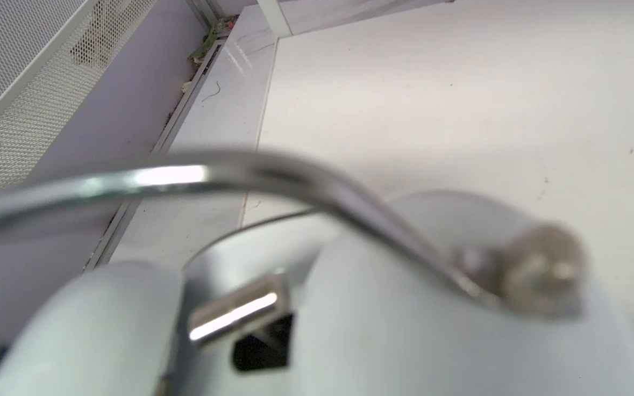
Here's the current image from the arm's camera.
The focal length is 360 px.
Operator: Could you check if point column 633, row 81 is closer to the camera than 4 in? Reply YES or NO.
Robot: NO
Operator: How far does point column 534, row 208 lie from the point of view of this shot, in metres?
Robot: approximately 0.130 m
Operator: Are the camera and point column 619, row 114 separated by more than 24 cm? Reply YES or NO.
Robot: NO
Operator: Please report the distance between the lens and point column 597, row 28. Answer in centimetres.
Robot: approximately 15.7 cm
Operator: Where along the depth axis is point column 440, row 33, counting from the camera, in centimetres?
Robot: approximately 19.2 cm
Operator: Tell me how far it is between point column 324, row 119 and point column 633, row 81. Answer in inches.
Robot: approximately 5.6 in
